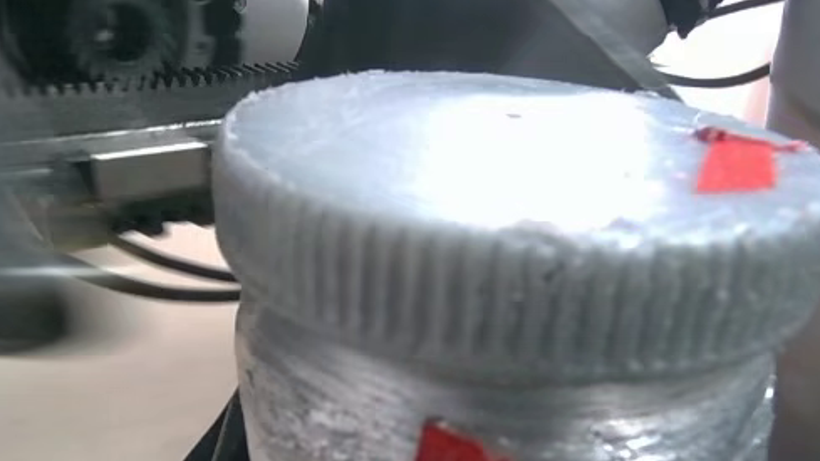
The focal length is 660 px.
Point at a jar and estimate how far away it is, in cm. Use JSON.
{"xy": [493, 257], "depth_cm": 4.9}
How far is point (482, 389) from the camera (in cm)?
5.4
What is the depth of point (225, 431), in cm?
7.4
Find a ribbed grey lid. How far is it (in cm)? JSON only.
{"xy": [451, 245], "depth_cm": 5.0}
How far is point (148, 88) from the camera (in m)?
0.097
